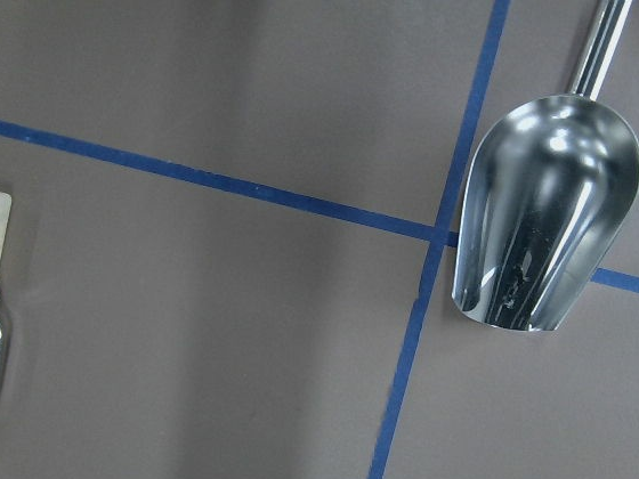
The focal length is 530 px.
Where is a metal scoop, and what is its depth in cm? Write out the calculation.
Position in the image: (555, 179)
Edges: (492, 128), (633, 201)
Apparent size = √((633 - 492)² + (201 - 128)²) = 159 px
Physical size ≈ 9.2 cm
Distance from the camera = focal length · physical size / apparent size = 530 · 9.2 / 159 = 30.7 cm
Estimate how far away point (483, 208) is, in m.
0.321
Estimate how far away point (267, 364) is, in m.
0.363
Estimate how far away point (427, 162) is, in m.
0.348
